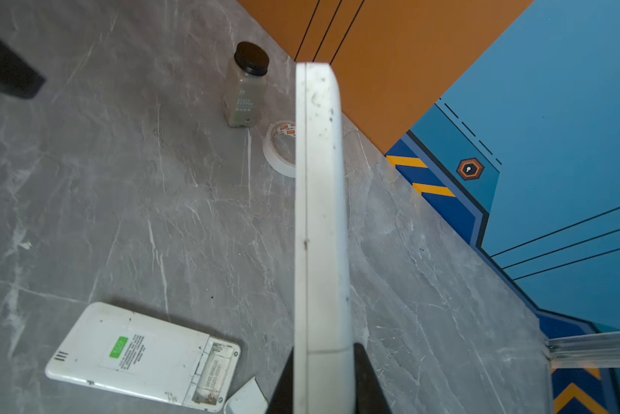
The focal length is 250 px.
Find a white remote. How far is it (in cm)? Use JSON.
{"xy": [318, 191], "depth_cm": 7.2}
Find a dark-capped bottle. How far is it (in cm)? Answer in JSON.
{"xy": [245, 88], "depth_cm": 33.7}
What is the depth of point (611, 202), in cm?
41.0
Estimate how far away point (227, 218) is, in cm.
32.4
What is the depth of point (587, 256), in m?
0.47
